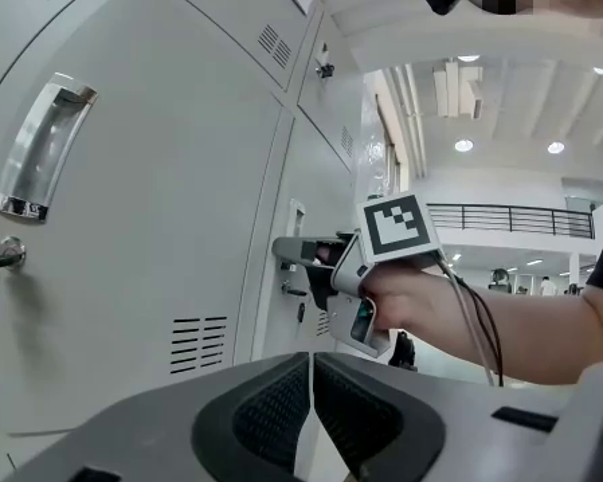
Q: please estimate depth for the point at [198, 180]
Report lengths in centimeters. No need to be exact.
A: 19 centimeters
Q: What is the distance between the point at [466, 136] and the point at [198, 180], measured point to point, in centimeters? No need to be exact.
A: 666 centimeters
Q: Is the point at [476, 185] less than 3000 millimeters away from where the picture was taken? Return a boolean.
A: false
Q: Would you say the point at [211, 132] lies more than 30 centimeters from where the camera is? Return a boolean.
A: false
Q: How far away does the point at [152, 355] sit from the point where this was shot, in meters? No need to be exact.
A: 0.15 meters
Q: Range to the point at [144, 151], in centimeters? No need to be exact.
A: 14 centimeters
